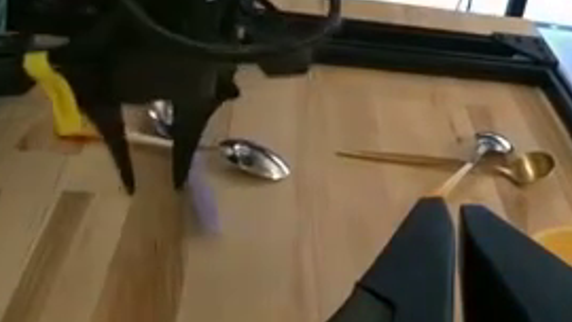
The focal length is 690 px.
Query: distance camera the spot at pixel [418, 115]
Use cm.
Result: It's about 61.2 centimetres away.
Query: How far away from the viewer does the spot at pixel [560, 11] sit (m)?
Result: Approximately 3.197 metres.
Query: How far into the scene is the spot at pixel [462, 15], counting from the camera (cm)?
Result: I'd estimate 78.6 centimetres.
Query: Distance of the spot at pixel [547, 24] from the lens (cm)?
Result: Looks like 310.1 centimetres.
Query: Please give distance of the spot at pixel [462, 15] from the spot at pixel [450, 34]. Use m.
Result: Somewhere around 0.064 metres.
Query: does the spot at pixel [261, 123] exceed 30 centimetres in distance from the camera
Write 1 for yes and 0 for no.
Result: 1
